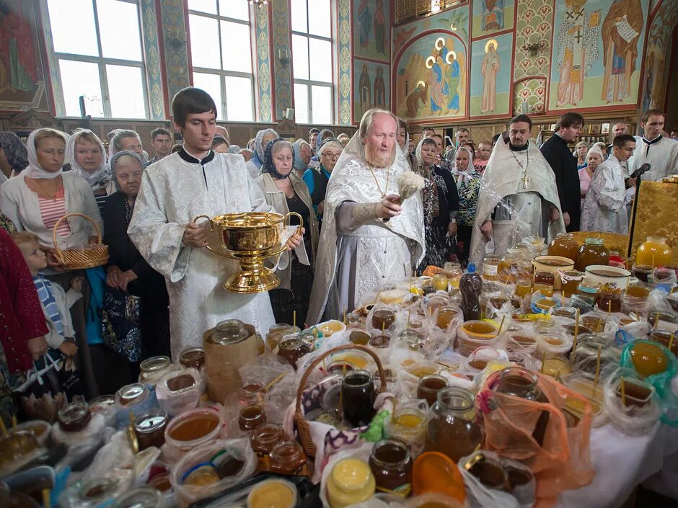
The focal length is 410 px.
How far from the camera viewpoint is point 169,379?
54.5 inches

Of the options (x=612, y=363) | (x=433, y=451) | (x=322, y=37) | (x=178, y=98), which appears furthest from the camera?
(x=322, y=37)

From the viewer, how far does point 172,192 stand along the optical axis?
2.21 m

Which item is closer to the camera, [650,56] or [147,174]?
[147,174]

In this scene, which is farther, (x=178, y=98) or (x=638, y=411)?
(x=178, y=98)

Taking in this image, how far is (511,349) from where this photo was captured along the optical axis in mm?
1623

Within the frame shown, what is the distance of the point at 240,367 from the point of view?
139 cm

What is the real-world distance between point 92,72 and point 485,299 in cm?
1193

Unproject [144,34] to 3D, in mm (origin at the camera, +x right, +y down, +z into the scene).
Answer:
(-5114, -5769, 10734)

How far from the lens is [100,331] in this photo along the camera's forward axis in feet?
9.50

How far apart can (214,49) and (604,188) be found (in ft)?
37.2

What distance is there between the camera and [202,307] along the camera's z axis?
227 cm

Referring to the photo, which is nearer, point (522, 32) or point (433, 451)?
point (433, 451)

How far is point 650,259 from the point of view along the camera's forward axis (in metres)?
2.52

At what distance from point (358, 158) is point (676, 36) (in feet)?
40.8

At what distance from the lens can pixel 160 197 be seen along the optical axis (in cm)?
222

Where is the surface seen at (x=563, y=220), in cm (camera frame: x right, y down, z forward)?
(248, -37, 450)

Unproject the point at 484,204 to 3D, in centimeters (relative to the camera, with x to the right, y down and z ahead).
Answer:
(149, -51, 419)

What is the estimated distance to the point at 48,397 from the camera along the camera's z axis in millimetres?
1287

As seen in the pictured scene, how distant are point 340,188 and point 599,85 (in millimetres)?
10989

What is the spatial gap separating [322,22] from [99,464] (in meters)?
15.9

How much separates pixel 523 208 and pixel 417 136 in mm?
11984

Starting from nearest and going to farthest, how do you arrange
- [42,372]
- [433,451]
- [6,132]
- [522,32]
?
[433,451]
[42,372]
[6,132]
[522,32]
